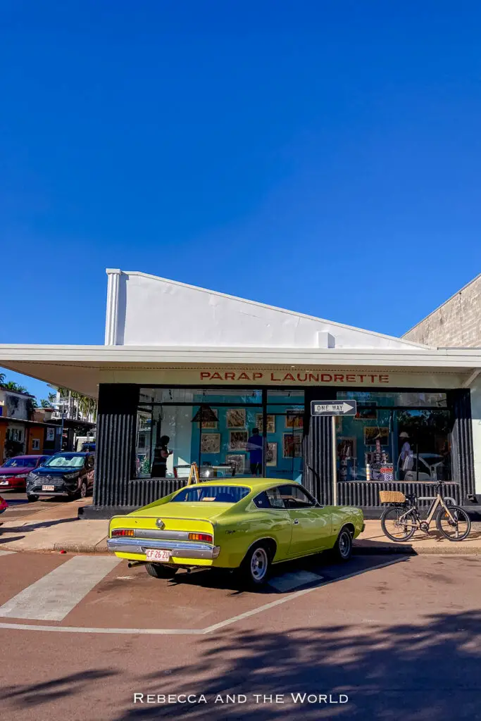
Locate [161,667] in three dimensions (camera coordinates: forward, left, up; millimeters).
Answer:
(4734, 630, -2456)

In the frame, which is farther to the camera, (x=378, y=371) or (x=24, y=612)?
(x=378, y=371)

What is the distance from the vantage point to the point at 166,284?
14898mm

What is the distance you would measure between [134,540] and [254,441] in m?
7.89

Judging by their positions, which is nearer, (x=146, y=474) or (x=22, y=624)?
(x=22, y=624)

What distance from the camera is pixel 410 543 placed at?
10938mm

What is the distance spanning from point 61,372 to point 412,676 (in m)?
12.9

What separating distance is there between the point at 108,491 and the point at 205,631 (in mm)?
8898

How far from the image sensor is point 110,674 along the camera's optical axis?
4613 millimetres

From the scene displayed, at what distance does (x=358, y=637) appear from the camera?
18.0 feet

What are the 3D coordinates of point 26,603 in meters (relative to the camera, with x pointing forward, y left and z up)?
(6.93, 2.50, -2.84)

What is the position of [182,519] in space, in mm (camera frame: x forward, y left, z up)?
(7203, 702, -1939)

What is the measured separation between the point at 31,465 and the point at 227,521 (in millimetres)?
20595

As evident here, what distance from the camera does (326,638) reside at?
542 cm

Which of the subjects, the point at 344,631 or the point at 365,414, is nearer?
the point at 344,631

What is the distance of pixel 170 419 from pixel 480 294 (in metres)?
11.4

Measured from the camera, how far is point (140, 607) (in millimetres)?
6699

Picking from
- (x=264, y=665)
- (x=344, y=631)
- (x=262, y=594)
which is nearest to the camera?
(x=264, y=665)

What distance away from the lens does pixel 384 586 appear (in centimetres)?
772

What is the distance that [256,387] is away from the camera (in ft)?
48.8

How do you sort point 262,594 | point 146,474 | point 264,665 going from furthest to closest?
point 146,474 > point 262,594 > point 264,665

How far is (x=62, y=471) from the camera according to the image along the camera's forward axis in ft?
64.7

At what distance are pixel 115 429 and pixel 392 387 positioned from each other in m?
6.90
